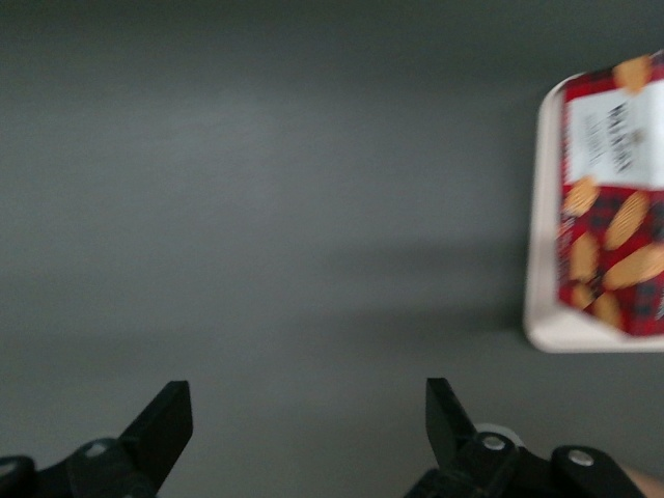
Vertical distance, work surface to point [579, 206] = 0.038 meters
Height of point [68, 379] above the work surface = 0.000 meters
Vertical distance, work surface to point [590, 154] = 0.048 meters
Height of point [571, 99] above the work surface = 0.025 meters
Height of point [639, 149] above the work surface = 0.098 meters
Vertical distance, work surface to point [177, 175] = 0.000 meters
